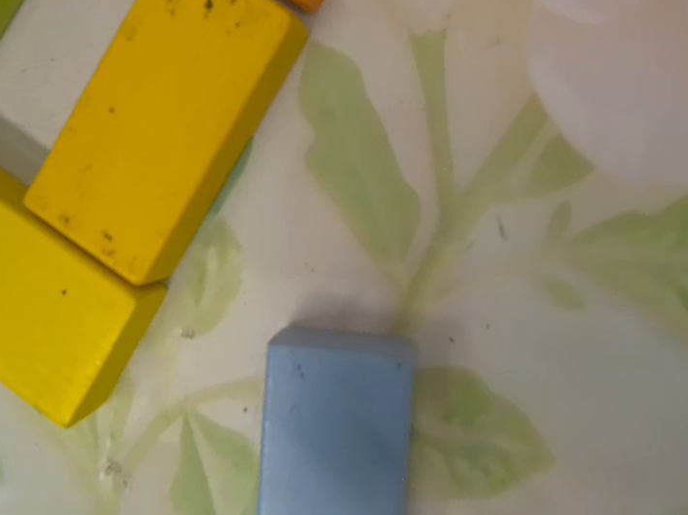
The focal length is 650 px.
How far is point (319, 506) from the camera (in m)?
0.125
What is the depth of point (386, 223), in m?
0.142
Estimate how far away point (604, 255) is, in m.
0.137
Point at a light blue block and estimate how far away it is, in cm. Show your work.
Pixel: (341, 381)
Edges: (258, 501), (404, 511)
Size in the image = sqrt((404 - 258)**2 + (511 - 501)**2) = 146 px
True size ~ 2.9 cm
Depth = focal length * true size / size in the image = 650 * 2.9 / 146 = 12.9 cm
